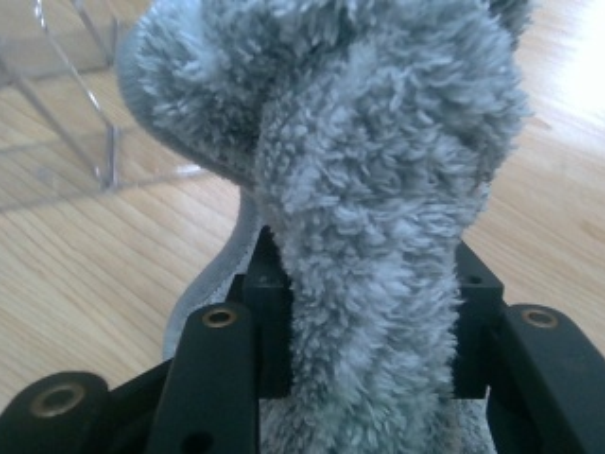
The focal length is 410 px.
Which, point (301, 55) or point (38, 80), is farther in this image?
point (38, 80)

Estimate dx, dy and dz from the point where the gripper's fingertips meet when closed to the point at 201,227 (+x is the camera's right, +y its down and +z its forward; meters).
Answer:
(-0.065, -0.006, 0.103)

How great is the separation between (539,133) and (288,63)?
217mm

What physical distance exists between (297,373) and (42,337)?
0.551 ft

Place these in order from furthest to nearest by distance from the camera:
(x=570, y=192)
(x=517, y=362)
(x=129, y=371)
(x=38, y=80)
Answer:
(x=38, y=80), (x=570, y=192), (x=129, y=371), (x=517, y=362)

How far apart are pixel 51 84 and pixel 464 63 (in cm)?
29.1

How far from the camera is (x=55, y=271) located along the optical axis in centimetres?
20.8

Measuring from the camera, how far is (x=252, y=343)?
66mm

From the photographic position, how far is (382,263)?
6.7 centimetres

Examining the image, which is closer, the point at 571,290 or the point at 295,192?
the point at 295,192

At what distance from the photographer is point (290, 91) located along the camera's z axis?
68 millimetres

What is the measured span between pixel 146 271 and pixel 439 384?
0.17 meters

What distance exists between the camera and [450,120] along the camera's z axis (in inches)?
2.40

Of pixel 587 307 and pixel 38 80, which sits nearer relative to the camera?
pixel 587 307

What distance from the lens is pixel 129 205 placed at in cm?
22.4

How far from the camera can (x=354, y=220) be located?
0.07 m

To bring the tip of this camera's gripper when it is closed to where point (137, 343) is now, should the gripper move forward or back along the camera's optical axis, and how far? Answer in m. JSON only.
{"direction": "forward", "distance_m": 0.077}

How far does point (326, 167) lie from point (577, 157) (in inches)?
8.59

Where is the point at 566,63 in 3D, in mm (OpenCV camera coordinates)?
(170, -105, 256)

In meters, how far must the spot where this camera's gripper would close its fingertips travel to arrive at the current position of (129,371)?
0.13

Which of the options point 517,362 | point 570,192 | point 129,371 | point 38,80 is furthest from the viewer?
point 38,80

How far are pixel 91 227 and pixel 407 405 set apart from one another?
19.8 centimetres

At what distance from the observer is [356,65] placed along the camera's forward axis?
0.06m

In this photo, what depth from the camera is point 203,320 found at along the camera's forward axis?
71 mm

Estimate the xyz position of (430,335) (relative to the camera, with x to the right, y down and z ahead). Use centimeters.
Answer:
(2.2, 1.9, 7.0)

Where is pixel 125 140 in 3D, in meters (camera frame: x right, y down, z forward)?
(-0.104, -0.051, 0.245)

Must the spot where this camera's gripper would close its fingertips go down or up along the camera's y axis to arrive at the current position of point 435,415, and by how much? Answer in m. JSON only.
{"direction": "down", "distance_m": 0.028}
